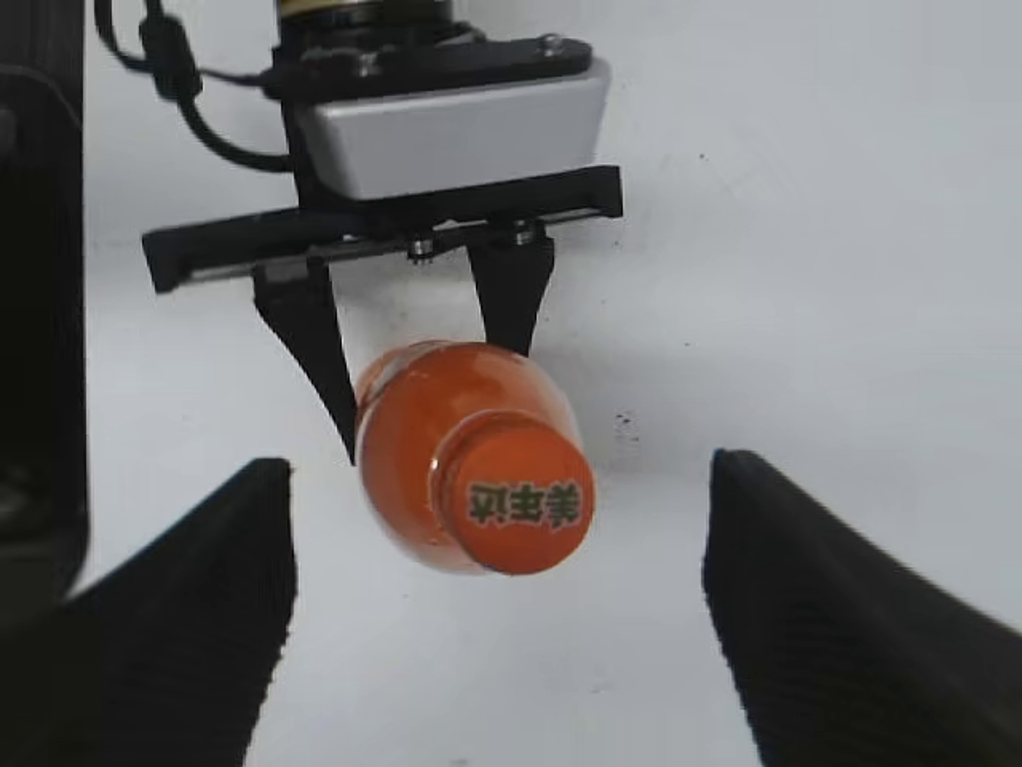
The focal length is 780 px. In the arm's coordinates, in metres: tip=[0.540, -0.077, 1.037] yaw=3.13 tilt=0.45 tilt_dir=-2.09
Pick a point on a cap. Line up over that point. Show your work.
Cap: at (514, 494)
Where the gripper would land: (464, 477)
Error right in the picture ≈ 0.010 m
Error up in the picture ≈ -0.003 m
Picture right, in the arm's axes = (cos(yaw), sin(yaw)) = (cos(3.13), sin(3.13)) = (-1.000, 0.012)
Picture up, in the arm's axes = (-sin(yaw), cos(yaw)) = (-0.012, -1.000)
Move = error right * picture right + error up * picture up = 0.010 * (-1.000, 0.012) + (-0.003) * (-0.012, -1.000) = (-0.010, 0.003) m
Target = tip + move = (0.540, -0.077) + (-0.010, 0.003) = (0.530, -0.074) m
Distance to move = sqrt((-0.010)^2 + 0.003^2) = 0.010 m
Lined up to begin with (within 0.02 m)? 0.010 < 0.02, so yes
